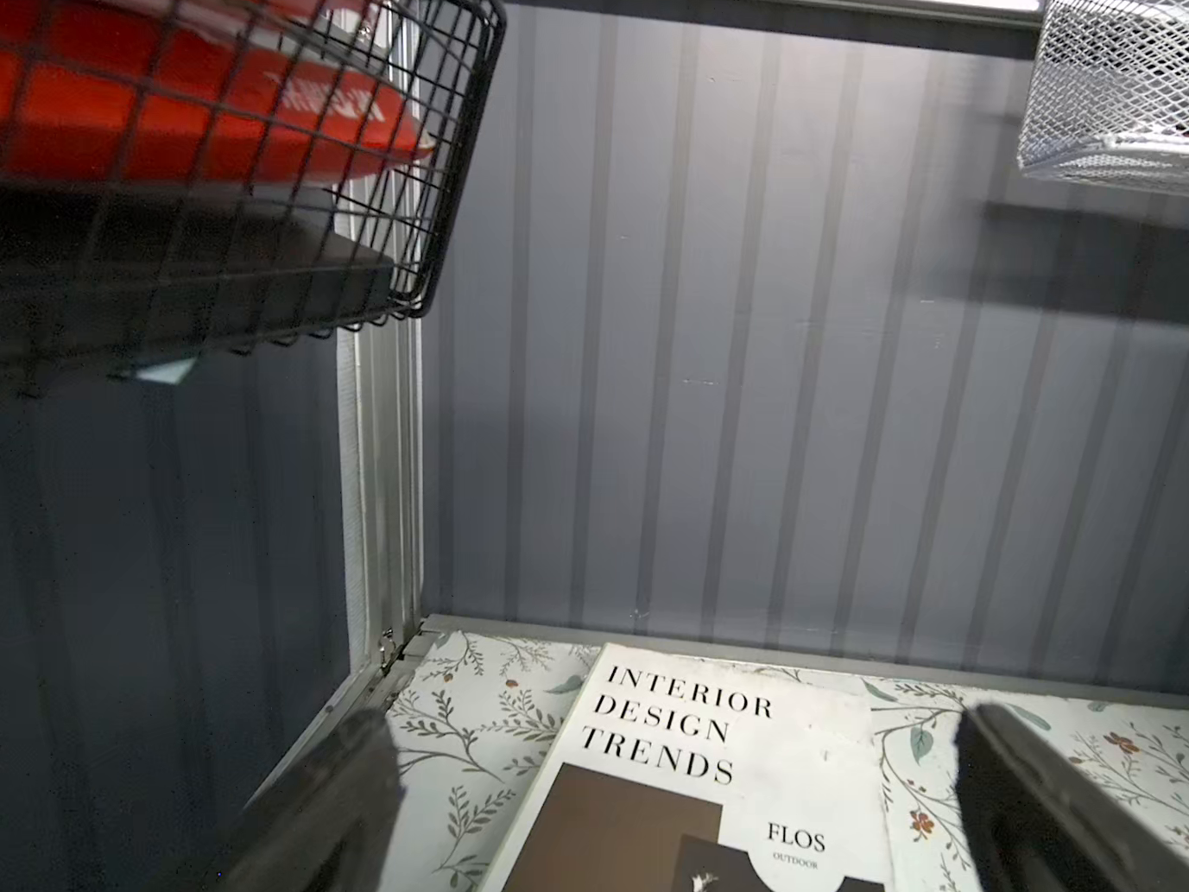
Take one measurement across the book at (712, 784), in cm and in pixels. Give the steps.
Physical size ≈ 17.4 cm
Opposite edges: (532, 784), (881, 784)
Size in pixels = 881 − 532 = 349 px
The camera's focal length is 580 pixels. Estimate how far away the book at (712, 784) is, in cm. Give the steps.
Distance from the camera = focal length × physical size ÷ size in pixels = 580 × 17.4 ÷ 349 = 28.9 cm
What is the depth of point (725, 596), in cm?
48.6
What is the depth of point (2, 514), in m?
0.212
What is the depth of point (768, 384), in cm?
44.4
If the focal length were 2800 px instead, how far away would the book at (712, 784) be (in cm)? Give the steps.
Distance from the camera = focal length × physical size ÷ size in pixels = 2800 × 17.4 ÷ 349 = 139.6 cm
